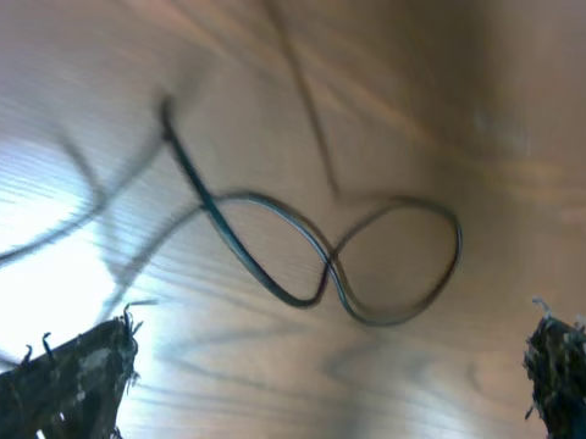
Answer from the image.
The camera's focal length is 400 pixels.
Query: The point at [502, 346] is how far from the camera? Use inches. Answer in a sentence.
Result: From the viewpoint of this photo, the point at [502, 346] is 16.9 inches away.
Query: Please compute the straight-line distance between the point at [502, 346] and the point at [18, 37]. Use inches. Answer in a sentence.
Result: distance from the point at [502, 346] to the point at [18, 37] is roughly 19.9 inches
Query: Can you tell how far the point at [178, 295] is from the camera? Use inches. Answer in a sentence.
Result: The estimated depth of the point at [178, 295] from the camera is 12.2 inches.
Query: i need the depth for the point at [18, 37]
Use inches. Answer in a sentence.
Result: The photo places the point at [18, 37] at a depth of 9.5 inches.
